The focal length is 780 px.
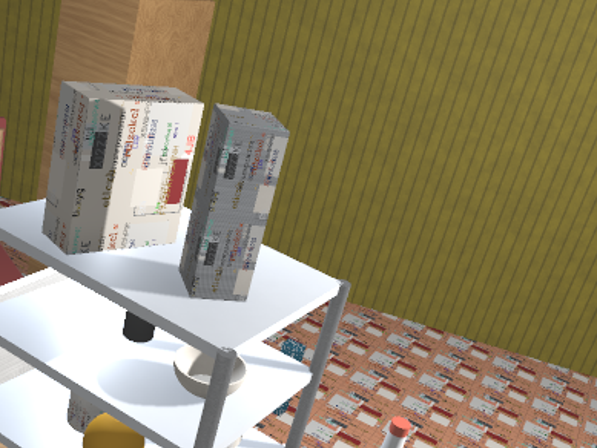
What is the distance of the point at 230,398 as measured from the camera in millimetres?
987

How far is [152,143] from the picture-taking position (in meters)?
0.936

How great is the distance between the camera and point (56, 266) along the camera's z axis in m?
0.910

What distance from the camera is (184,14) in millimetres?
2312

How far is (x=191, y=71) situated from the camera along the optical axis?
2.456 meters

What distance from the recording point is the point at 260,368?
1.069 meters

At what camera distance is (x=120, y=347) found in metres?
1.030

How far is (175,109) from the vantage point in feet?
3.079
